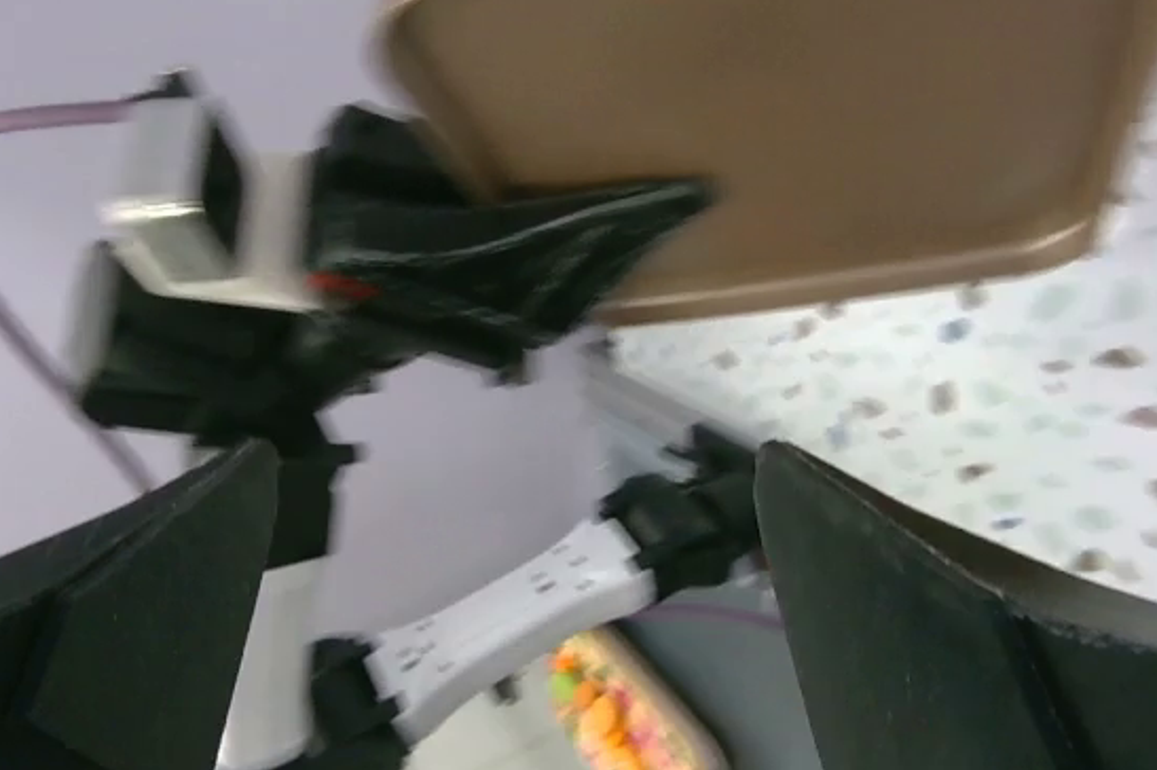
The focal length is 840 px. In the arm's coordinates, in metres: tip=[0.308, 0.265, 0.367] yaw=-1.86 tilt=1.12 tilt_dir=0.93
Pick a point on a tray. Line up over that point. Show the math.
Tray: pixel (893, 34)
Going straight down, the gripper lands: right of the image
Error right in the image ~ -0.041 m
Error up in the image ~ 0.054 m
Image right, in the arm's axes = (cos(yaw), sin(yaw)) = (cos(-1.86), sin(-1.86)) = (-0.285, -0.958)
Image up, in the arm's axes = (-sin(yaw), cos(yaw)) = (0.958, -0.285)
Move = error right * image right + error up * image up = -0.041 * (-0.285, -0.958) + 0.054 * (0.958, -0.285) = (0.063, 0.024) m
Target = tip + move = (0.308, 0.265) + (0.063, 0.024) = (0.371, 0.289) m
Length of the move = sqrt(0.063**2 + 0.024**2) = 0.067 m
Lined up to begin with (within 0.02 m)? 0.067 >= 0.02, so no
